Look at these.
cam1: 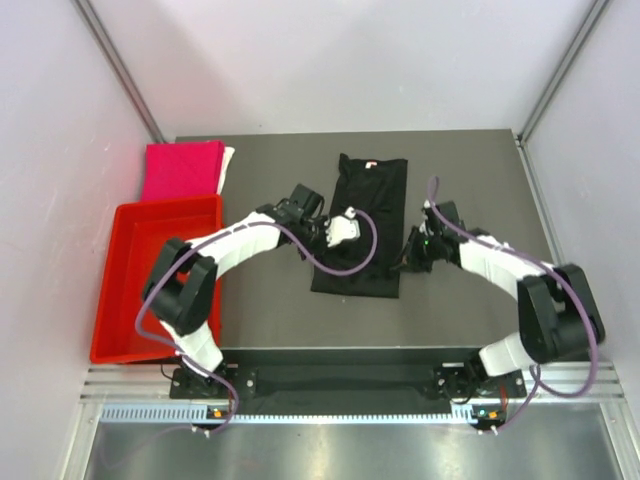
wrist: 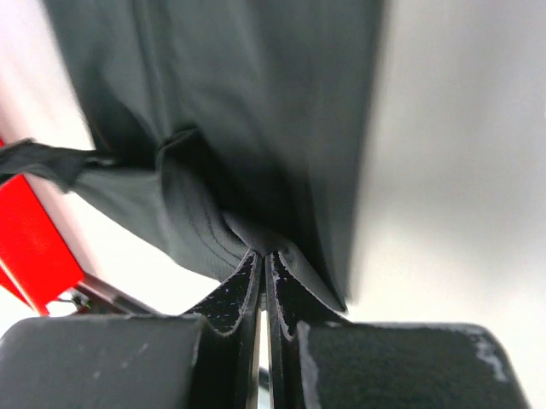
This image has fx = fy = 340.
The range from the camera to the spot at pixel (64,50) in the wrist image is 22.4cm.
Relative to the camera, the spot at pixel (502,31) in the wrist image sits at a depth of 9.7cm.
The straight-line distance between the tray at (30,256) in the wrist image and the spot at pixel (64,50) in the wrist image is 33.9cm.
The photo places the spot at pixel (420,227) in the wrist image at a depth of 14.5cm.
